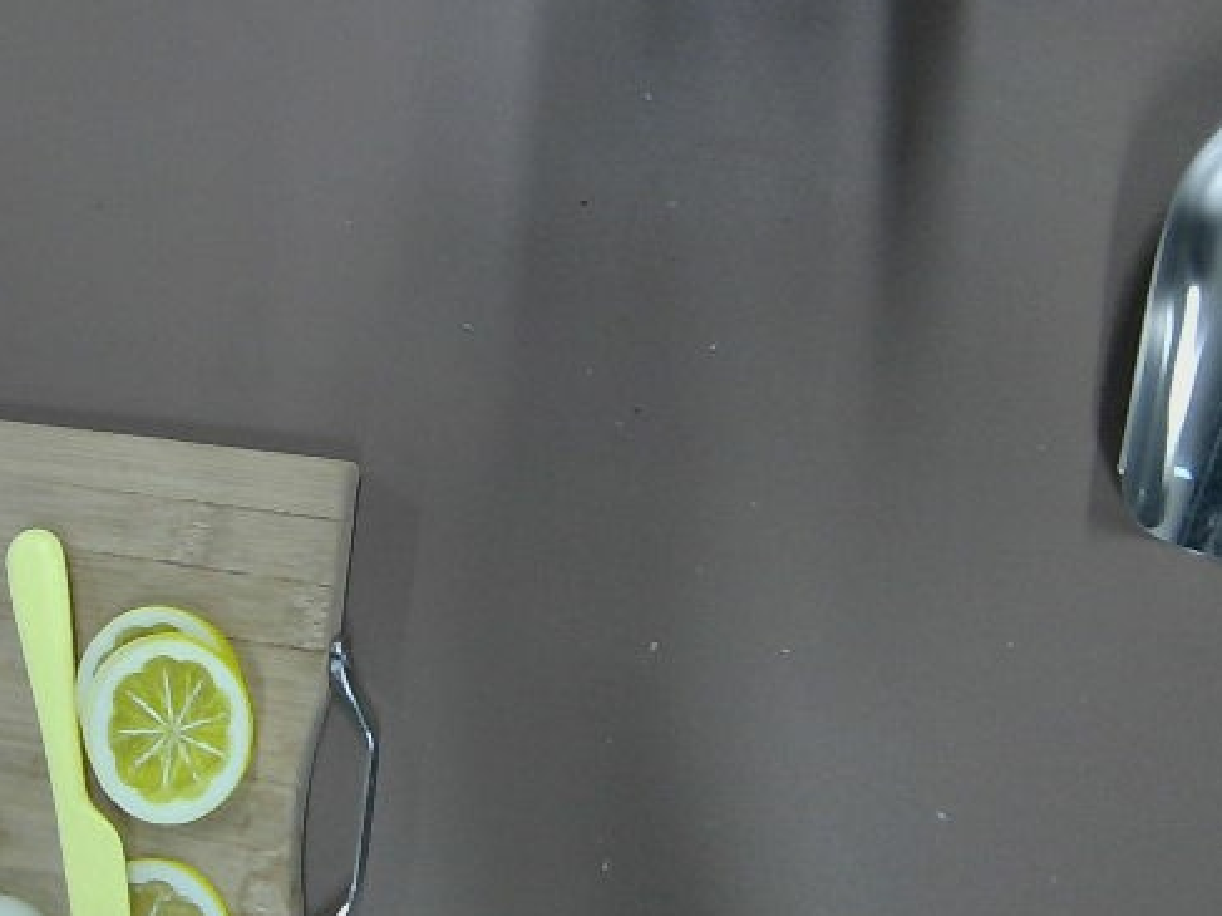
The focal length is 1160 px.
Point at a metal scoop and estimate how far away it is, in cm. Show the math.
Position in the image: (1203, 417)
Endpoints: (1198, 154), (1198, 550)
Apparent size = 550 - 154 = 396 px
Actual size ≈ 12.0 cm
Depth = focal length · actual size / apparent size = 1160 · 12.0 / 396 = 35.2 cm
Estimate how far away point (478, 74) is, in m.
0.423
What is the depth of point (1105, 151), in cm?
38.3
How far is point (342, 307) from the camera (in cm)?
42.3
